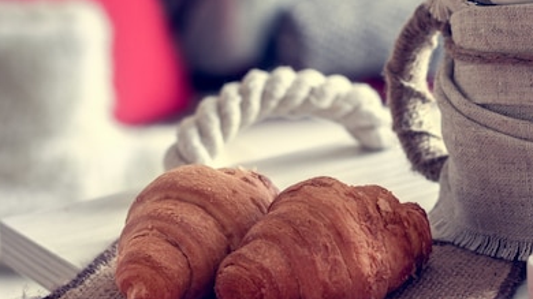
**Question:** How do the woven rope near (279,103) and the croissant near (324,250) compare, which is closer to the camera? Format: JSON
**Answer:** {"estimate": "croissant"}

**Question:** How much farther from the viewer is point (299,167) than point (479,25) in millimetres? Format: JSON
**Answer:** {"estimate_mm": 157}

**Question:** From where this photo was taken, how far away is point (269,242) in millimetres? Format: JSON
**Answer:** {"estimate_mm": 686}

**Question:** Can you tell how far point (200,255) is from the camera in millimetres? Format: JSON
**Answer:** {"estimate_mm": 696}

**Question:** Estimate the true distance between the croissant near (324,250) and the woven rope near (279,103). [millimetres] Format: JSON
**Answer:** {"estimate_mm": 193}

